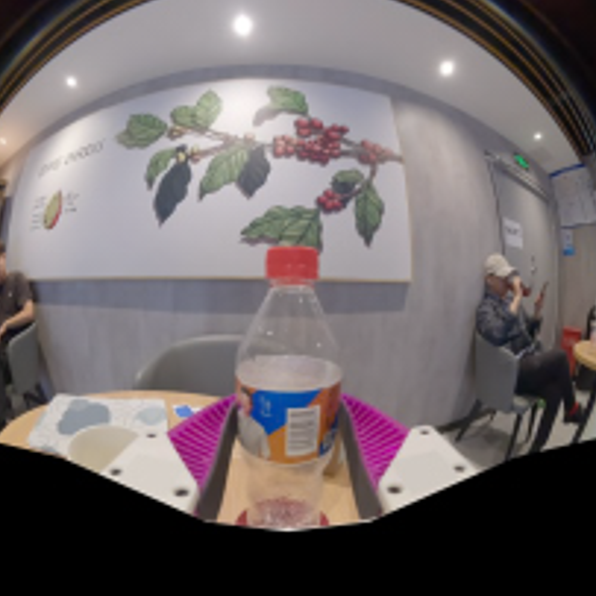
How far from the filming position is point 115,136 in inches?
40.02

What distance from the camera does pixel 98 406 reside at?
332mm

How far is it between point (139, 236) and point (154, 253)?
0.13m

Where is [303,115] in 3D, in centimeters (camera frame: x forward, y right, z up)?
(114.5, 4.3, 99.4)

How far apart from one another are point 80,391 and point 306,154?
1.99 metres

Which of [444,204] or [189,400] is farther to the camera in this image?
[444,204]

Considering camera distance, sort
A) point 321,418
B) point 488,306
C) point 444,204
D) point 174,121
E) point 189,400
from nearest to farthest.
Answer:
point 321,418
point 189,400
point 174,121
point 488,306
point 444,204

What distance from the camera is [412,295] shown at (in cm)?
128.8

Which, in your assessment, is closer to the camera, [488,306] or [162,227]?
[162,227]

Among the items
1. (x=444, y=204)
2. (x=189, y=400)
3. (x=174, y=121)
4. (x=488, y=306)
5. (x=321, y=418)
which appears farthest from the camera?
(x=444, y=204)

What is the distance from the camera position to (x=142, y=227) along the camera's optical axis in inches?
42.81

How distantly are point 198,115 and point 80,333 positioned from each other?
1.44 m

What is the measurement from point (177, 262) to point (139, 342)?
478mm

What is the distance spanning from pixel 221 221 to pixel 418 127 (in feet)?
4.53

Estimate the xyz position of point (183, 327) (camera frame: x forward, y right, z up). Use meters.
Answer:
(1.173, -0.562, -0.145)

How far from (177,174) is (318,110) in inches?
33.35

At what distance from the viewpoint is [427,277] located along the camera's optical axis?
4.252 ft

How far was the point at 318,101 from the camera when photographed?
114.9cm

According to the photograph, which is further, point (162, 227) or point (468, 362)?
point (468, 362)

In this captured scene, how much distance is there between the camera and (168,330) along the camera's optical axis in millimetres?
1165

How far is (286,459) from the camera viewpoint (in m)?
0.11

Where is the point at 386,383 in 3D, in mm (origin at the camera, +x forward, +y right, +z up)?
(1302, 487, -465)

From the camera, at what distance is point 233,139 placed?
1.11 metres
